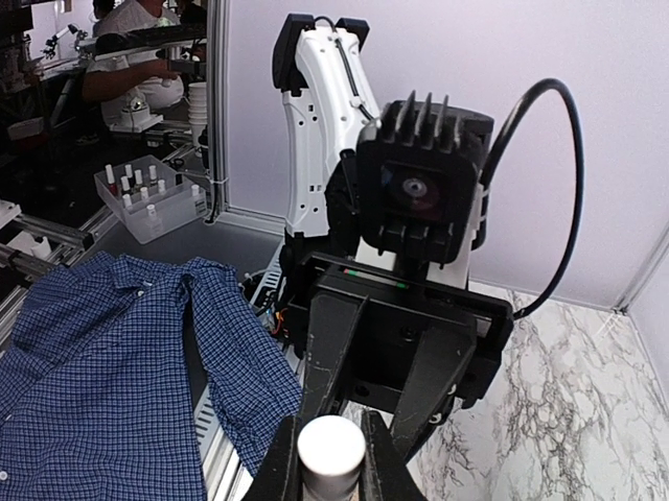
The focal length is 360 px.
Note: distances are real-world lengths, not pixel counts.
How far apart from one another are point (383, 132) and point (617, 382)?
0.731 meters

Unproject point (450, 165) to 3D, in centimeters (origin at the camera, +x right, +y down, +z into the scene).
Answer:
(3.3, -2.1, 8.9)

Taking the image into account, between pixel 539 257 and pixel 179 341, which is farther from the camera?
pixel 539 257

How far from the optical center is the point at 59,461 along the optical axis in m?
0.299

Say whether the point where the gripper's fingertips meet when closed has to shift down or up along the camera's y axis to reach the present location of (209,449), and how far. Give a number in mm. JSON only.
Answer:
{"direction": "down", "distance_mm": 195}

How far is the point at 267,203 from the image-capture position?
2.517 ft

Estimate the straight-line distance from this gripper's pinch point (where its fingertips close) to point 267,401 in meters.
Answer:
0.334

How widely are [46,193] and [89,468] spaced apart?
2601mm

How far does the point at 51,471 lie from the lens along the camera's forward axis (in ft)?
0.938

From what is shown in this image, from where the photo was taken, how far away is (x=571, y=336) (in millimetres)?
584

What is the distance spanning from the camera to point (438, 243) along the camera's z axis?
0.112 m

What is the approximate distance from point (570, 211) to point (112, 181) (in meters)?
1.021

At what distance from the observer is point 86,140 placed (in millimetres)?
2652

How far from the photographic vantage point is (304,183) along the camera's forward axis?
0.455m

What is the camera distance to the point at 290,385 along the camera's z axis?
41.4 centimetres

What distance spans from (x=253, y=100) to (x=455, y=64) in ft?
1.229

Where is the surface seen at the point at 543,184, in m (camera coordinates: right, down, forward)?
(0.422, -0.122, 0.607)

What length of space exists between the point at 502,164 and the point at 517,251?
0.671ft

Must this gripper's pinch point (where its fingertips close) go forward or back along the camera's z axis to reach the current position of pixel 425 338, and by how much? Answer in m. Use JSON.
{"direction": "forward", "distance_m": 0.032}

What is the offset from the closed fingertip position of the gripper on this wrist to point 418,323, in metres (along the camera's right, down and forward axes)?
(0.035, -0.022, 0.042)

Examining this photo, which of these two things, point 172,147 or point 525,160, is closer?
point 525,160

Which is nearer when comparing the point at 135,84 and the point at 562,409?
the point at 562,409

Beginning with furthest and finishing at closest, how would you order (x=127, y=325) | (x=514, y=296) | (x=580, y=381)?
1. (x=514, y=296)
2. (x=580, y=381)
3. (x=127, y=325)

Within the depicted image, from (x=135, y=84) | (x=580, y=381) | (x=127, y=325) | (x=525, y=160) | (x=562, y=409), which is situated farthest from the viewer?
(x=135, y=84)

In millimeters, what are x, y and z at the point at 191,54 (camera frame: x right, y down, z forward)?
(-330, -473, 759)

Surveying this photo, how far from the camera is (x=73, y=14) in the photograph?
2290 mm

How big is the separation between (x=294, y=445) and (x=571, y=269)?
84.1cm
